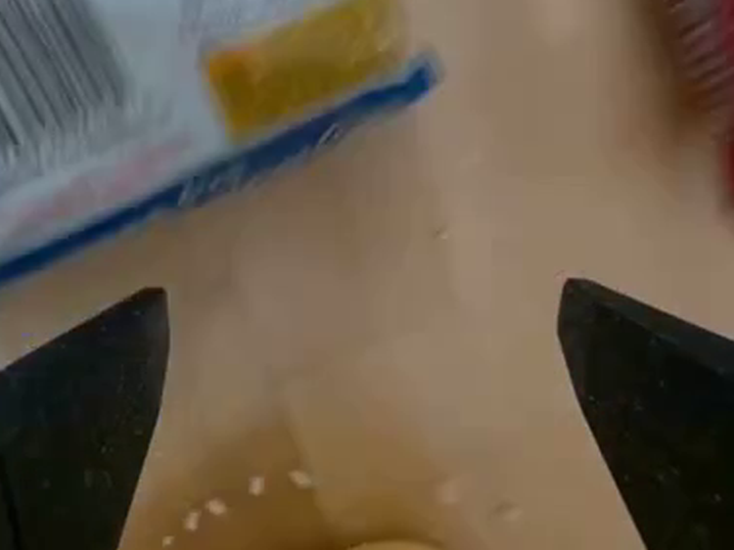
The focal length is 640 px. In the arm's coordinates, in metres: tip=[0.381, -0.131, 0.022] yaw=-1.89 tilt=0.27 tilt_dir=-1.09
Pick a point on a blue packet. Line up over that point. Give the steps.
Blue packet: at (12, 79)
Where the gripper would land: (321, 273)
Gap right in the image ≈ -0.053 m
Gap up in the image ≈ 0.040 m
Image right, in the arm's axes = (cos(yaw), sin(yaw)) = (cos(-1.89), sin(-1.89)) = (-0.314, -0.949)
Image up, in the arm's axes = (-sin(yaw), cos(yaw)) = (0.949, -0.314)
Move = gap right · image right + gap up · image up = -0.053 · (-0.314, -0.949) + 0.040 · (0.949, -0.314) = (0.055, 0.038) m
Target = tip + move = (0.381, -0.131) + (0.055, 0.038) = (0.436, -0.093) m
Length of the move = √(0.055² + 0.038²) = 0.067 m
Lined up before moving (within 0.02 m)? 0.067 ≥ 0.02, so no
